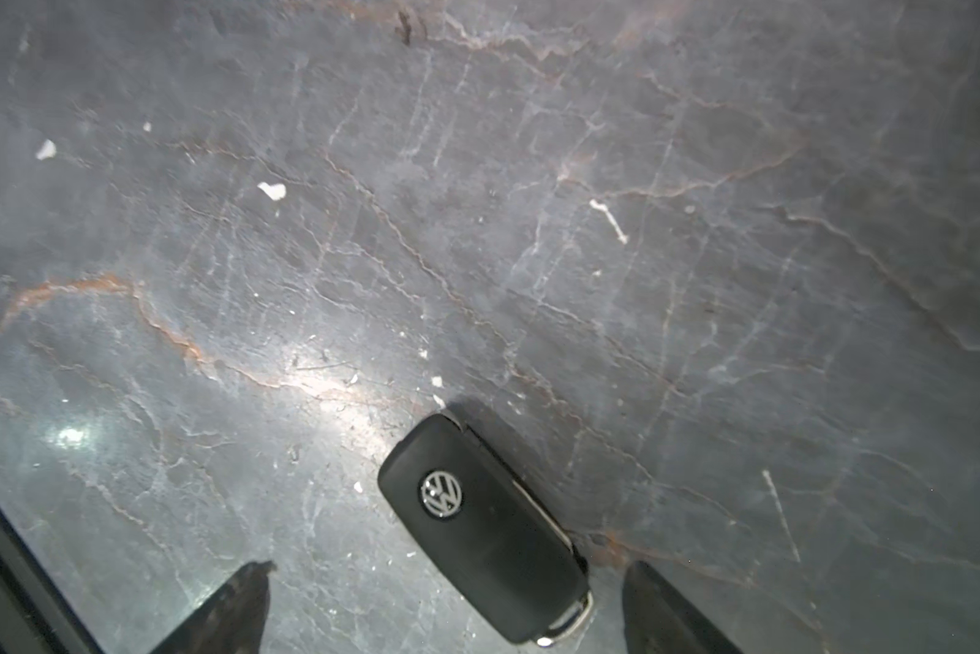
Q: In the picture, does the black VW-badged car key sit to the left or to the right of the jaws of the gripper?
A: right
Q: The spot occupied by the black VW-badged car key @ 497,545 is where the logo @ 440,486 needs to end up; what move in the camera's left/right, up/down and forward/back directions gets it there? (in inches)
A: right by 0.6 inches / down by 0.5 inches / back by 0.2 inches
